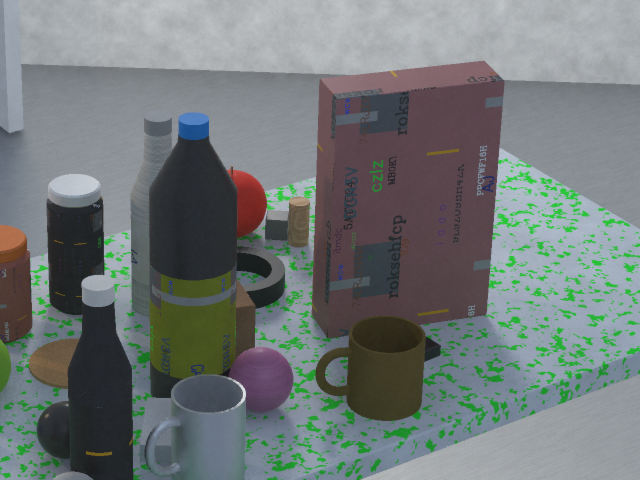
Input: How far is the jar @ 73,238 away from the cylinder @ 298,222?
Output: The jar @ 73,238 and the cylinder @ 298,222 sit about 0.31 m from each other.
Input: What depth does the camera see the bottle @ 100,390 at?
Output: In this image, the depth of the bottle @ 100,390 is roughly 2.00 m.
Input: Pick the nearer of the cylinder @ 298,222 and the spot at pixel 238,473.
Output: Of the cylinder @ 298,222 and the spot at pixel 238,473, nearest the camera position is the spot at pixel 238,473.
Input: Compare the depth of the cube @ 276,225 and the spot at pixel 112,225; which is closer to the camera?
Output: The cube @ 276,225 and the spot at pixel 112,225 differ in depth, and the closer of them is the cube @ 276,225.
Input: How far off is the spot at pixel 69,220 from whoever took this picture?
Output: The spot at pixel 69,220 appears at a camera distance of 2.33 m.
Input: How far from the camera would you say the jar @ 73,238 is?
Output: The photo places the jar @ 73,238 at a depth of 2.34 m.
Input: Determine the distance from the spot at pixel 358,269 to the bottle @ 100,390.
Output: Measured in 3D, the distance from the spot at pixel 358,269 to the bottle @ 100,390 is 0.42 m.
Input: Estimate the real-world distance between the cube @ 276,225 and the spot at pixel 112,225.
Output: The cube @ 276,225 and the spot at pixel 112,225 are 2.10 m apart.
